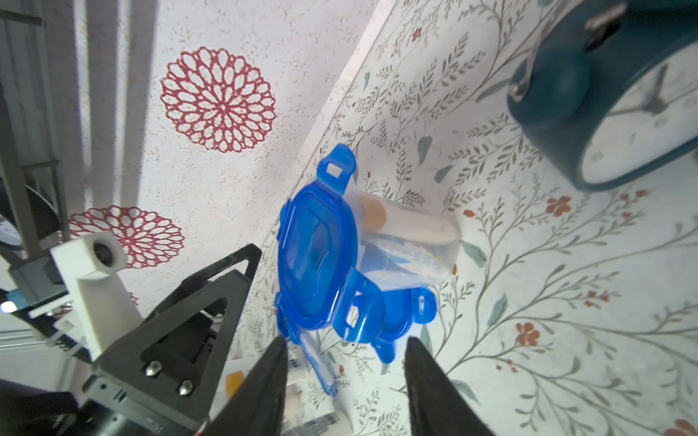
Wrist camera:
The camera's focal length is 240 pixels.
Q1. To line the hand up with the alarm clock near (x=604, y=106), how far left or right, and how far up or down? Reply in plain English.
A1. The sideways and vertical offset from the gripper's axis to the alarm clock near (x=604, y=106) is 11.0 cm to the right and 8.0 cm up.

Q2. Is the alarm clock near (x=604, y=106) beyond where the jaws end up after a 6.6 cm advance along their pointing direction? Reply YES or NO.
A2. NO.

